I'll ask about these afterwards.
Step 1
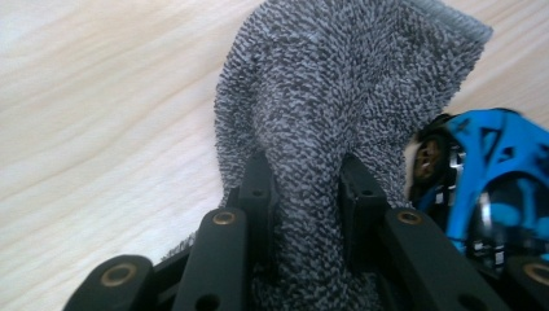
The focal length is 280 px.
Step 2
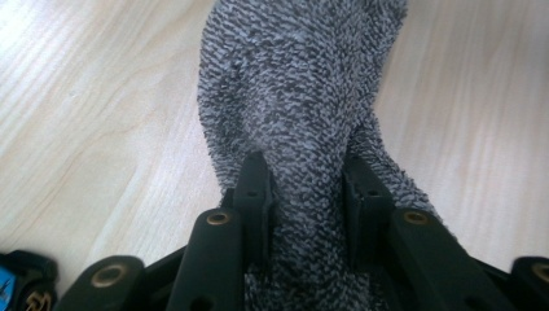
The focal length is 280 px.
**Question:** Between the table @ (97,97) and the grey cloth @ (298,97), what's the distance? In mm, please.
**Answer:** 125 mm

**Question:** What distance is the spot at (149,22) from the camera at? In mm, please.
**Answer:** 162 mm

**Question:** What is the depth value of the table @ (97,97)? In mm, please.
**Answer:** 147 mm

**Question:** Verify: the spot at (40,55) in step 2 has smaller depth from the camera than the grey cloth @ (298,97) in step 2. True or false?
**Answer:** false

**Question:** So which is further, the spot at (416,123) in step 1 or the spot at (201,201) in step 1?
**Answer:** the spot at (201,201) in step 1

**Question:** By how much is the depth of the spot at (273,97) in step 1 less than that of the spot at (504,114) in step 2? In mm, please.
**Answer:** 92 mm

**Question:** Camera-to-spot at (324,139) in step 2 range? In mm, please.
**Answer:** 72 mm

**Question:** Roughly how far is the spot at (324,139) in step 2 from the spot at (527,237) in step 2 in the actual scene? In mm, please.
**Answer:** 152 mm

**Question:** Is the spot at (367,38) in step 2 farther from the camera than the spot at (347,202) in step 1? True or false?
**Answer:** true

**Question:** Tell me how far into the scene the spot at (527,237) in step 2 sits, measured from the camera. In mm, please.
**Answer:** 149 mm

